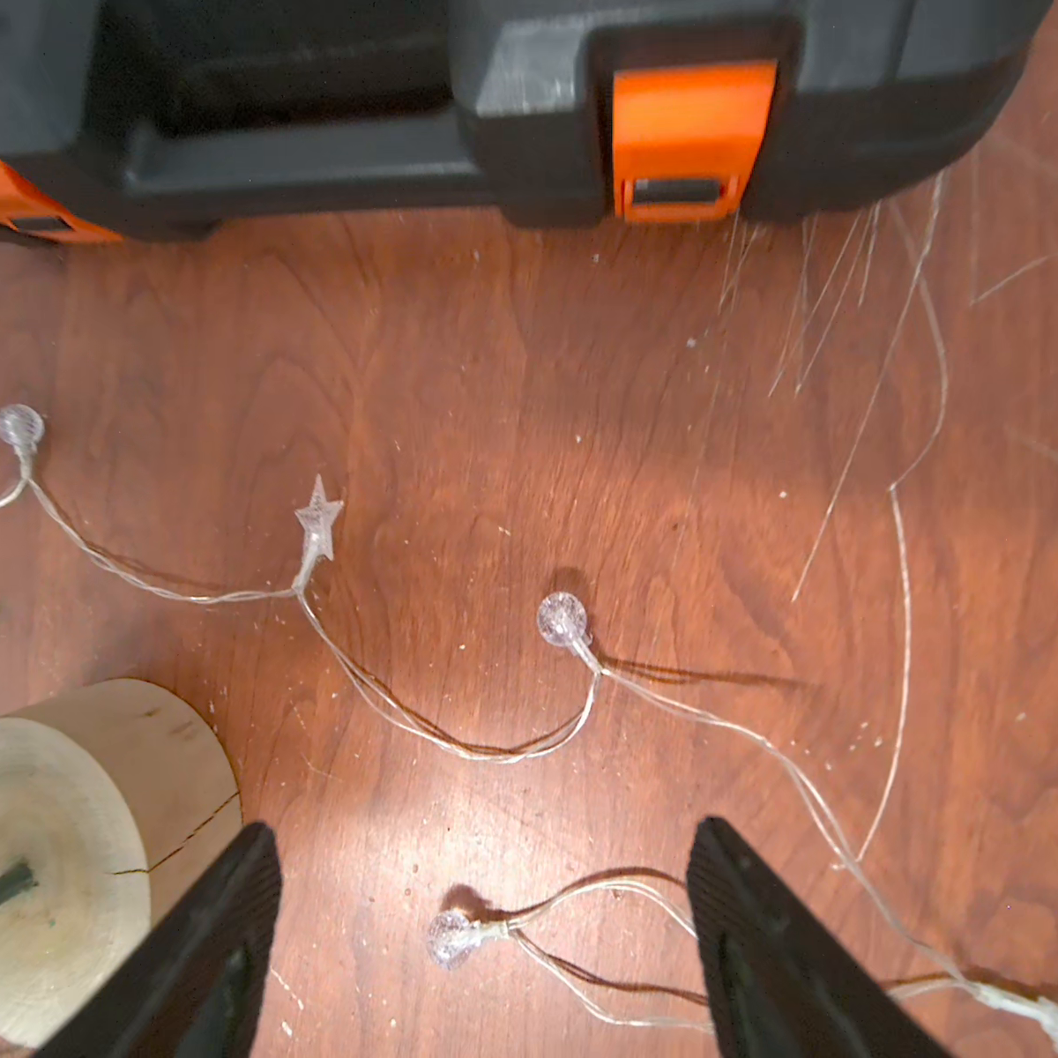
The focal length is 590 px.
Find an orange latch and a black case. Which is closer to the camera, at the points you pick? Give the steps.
Orange latch: pixel (690, 115), depth ≈ 13.3 cm
Black case: pixel (174, 115), depth ≈ 19.4 cm
Depths: 13.3 < 19.4
Closer: orange latch
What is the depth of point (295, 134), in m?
0.17
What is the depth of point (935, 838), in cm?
17.9
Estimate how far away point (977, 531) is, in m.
0.17
